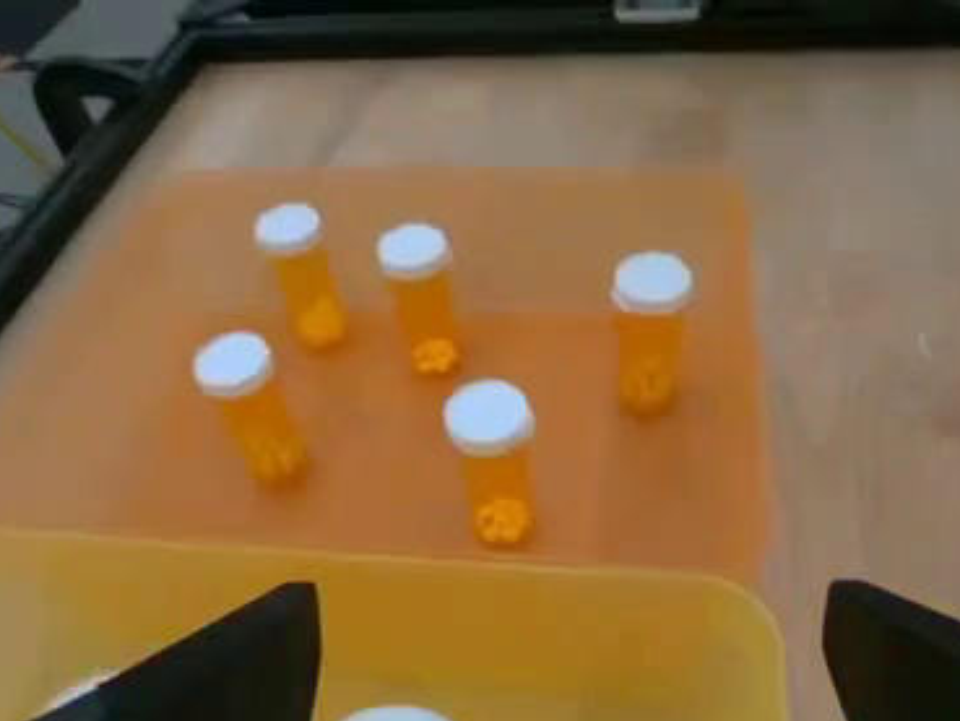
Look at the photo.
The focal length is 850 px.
1. how far is the round white cap located at (230,363) off the gripper centerline, left or right? (Unit: millimetres)
left: 103 mm
